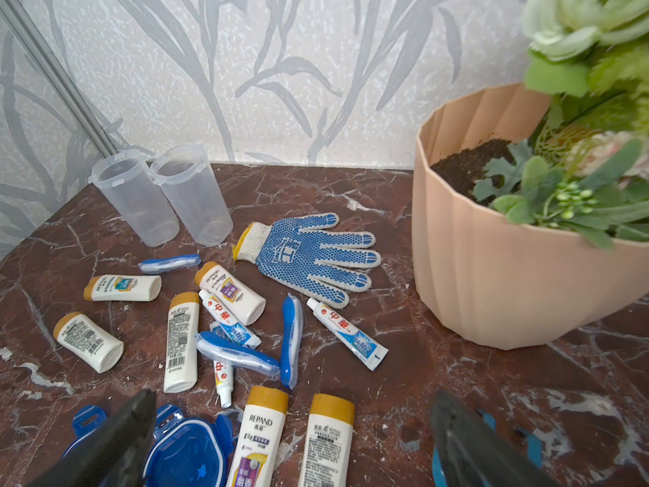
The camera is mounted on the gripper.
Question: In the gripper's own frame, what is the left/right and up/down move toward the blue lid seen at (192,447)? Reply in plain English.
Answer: Aligning the claw with the blue lid seen at (192,447) in the gripper frame takes 10.3 cm to the left and 21.3 cm down.

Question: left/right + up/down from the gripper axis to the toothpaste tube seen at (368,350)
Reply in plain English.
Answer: Go 8.5 cm to the right and 14.7 cm down.

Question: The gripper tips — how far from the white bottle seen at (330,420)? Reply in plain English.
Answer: That's about 19.3 cm.

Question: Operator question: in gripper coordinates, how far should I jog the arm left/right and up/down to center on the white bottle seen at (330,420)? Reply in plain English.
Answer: To center the white bottle seen at (330,420) on the tool axis, the gripper moves 3.6 cm to the right and 16.2 cm down.

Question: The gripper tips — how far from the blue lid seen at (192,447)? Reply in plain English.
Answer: That's about 25.8 cm.

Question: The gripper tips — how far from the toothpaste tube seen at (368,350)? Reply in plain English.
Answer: That's about 23.6 cm.

